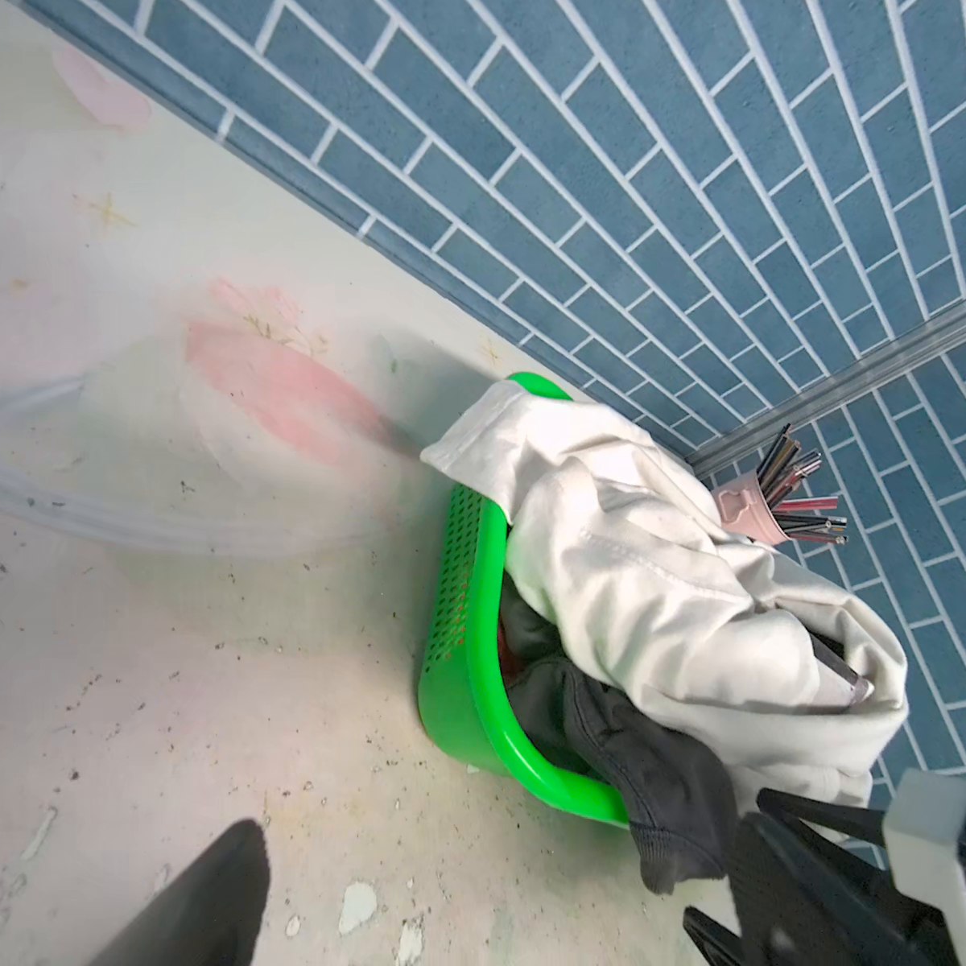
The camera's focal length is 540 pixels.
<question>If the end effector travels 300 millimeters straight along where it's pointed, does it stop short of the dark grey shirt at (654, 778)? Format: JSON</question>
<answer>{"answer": false}</answer>
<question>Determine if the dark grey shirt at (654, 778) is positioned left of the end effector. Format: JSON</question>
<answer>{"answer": false}</answer>
